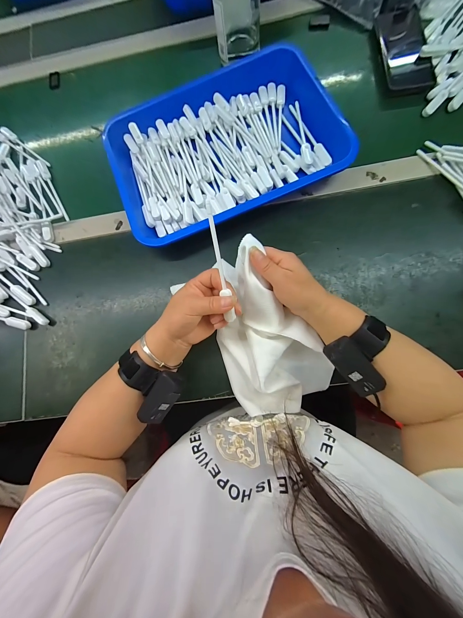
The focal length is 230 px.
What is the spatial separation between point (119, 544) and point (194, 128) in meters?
0.55

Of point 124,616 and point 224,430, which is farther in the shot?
point 224,430

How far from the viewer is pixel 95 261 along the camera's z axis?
402 millimetres

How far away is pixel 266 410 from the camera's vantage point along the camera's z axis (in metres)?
0.31

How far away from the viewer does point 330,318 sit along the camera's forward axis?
0.913 ft

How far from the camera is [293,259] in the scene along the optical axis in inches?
11.49

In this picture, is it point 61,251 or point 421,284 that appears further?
point 61,251

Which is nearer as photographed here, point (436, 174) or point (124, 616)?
point (124, 616)

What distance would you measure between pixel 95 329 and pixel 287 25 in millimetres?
676

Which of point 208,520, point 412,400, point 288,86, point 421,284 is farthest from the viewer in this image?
point 288,86

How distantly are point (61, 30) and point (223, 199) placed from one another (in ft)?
1.88

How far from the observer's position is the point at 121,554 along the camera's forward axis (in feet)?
0.56

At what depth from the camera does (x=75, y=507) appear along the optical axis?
8.22 inches

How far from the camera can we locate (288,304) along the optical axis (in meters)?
0.29

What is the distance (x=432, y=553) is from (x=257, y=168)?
464mm

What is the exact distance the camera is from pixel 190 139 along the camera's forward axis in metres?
0.40

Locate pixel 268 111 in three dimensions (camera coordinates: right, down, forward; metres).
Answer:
(0.065, -0.349, 0.403)

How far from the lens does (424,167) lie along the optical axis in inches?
14.39

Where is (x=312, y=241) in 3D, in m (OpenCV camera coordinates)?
(0.131, -0.110, 0.370)

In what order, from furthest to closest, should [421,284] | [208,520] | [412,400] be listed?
[421,284], [412,400], [208,520]

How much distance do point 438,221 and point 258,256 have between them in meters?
0.31

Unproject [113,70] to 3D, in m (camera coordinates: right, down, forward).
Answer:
(-0.237, -0.482, 0.461)

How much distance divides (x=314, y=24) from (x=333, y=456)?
0.73m
